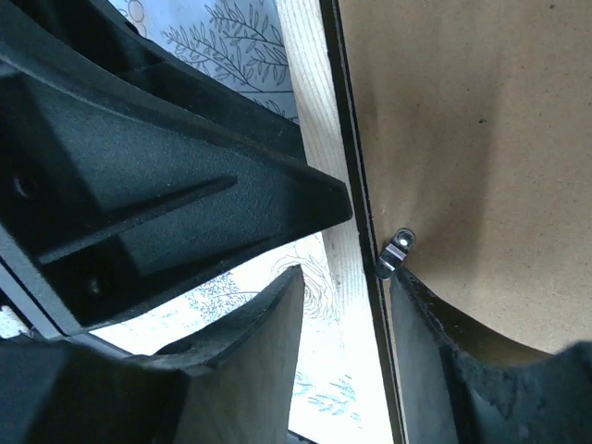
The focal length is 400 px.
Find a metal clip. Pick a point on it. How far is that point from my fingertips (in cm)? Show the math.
Where the fingertips would meet: pixel (346, 276), depth ≈ 14.9 cm
Metal clip: pixel (398, 249), depth ≈ 15.2 cm
Ahead = object depth − fingertip depth = 15.2 − 14.9 = 0.3 cm
Right of the fingertips ≈ 2.0 cm
Down from the fingertips ≈ -1.0 cm
Distance = √(ahead² + right² + down²) = √(0.3² + 2.0² + (-1.0)²) = 2.3 cm
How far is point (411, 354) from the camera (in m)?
0.099
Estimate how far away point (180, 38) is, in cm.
16.9
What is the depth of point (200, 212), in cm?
10.8
